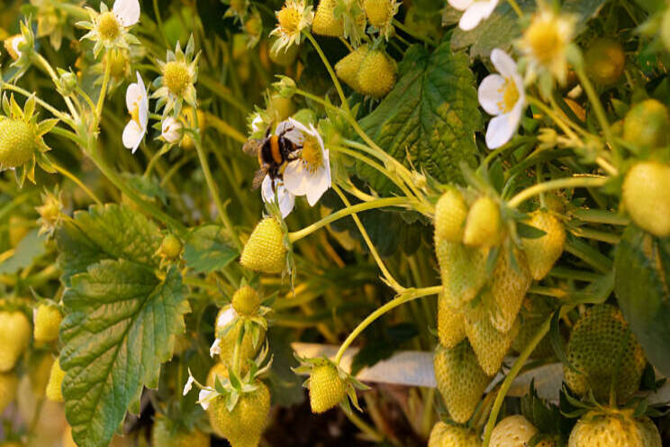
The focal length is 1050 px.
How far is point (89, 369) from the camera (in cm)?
40.4
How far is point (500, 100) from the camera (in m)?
0.313
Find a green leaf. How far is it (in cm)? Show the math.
Position in the image: (427, 115)
Endpoints: (385, 193), (448, 43)
Span in pixels = sqrt((448 - 385)^2 + (193 - 43)^2) = 163 px
True span ≈ 5.7 cm
Depth = focal length * true span / span in pixels = 1050 * 5.7 / 163 = 36.7 cm
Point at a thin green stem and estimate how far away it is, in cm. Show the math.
Position in the image: (348, 213)
Endpoints: (288, 235), (411, 199)
Span in pixels = sqrt((411 - 288)^2 + (235 - 199)^2) = 128 px
True span ≈ 4.2 cm
Depth = focal length * true span / span in pixels = 1050 * 4.2 / 128 = 34.5 cm
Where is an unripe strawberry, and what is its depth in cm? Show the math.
Position in the image: (603, 355)
Endpoints: (596, 305), (609, 399)
Span in pixels = sqrt((609 - 596)^2 + (399 - 305)^2) = 95 px
True span ≈ 3.2 cm
Depth = focal length * true span / span in pixels = 1050 * 3.2 / 95 = 35.4 cm
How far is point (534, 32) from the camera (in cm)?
27.3
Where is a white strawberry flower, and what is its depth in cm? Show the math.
Position in the image: (502, 99)
Endpoints: (500, 146), (503, 51)
Span in pixels = sqrt((503 - 500)^2 + (146 - 51)^2) = 95 px
True span ≈ 2.8 cm
Depth = focal length * true span / span in pixels = 1050 * 2.8 / 95 = 30.9 cm
